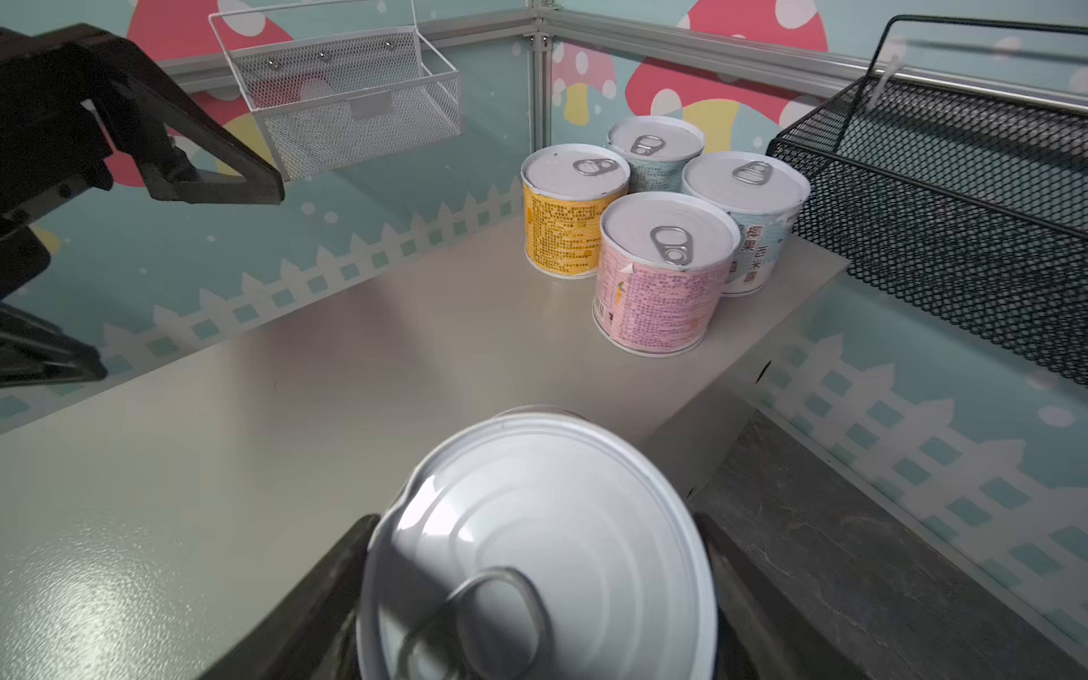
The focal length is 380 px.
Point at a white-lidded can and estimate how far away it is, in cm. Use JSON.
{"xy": [753, 185], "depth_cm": 24.3}
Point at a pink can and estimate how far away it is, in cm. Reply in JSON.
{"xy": [670, 239], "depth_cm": 20.7}
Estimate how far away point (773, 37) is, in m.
0.436
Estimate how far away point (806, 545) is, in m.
0.477
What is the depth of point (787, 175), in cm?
24.5
